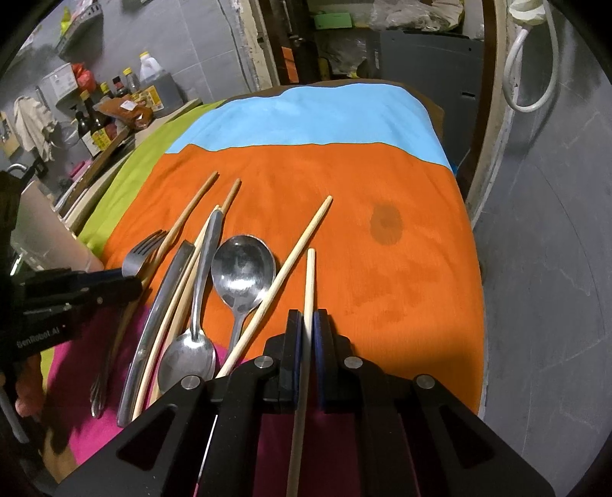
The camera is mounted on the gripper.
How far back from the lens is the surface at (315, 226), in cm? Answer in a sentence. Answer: Relative to the camera, the surface at (315, 226) sits at a depth of 15.4 cm.
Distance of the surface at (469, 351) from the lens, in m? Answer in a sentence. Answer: Along the camera's viewing axis, the surface at (469, 351) is 0.096 m out.
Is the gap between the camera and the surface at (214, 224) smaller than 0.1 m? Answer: no
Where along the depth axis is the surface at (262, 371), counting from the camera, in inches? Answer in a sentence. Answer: The distance from the camera to the surface at (262, 371) is 3.0 in.
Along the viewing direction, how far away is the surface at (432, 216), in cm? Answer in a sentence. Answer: The camera sees the surface at (432, 216) at a depth of 14.2 cm.
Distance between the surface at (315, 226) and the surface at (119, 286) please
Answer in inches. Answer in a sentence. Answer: The direct distance between the surface at (315, 226) and the surface at (119, 286) works out to 5.8 in.
